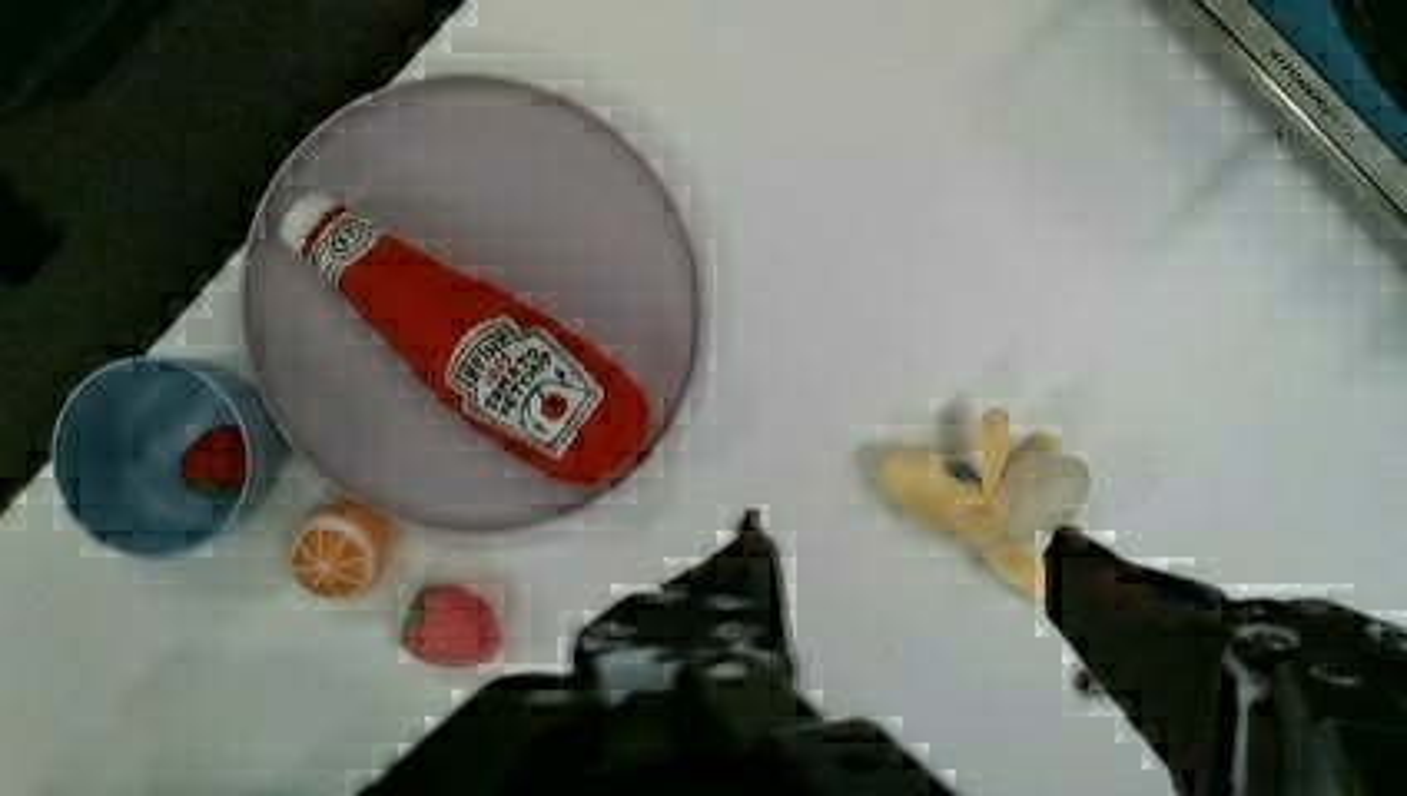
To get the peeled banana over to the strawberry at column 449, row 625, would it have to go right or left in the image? left
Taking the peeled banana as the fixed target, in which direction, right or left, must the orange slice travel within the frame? right
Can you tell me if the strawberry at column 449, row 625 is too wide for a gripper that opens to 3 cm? yes
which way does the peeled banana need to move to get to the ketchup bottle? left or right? left
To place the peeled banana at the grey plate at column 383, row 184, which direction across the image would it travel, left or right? left
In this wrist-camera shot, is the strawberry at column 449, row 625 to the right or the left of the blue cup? right
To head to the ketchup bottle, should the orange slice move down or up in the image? up
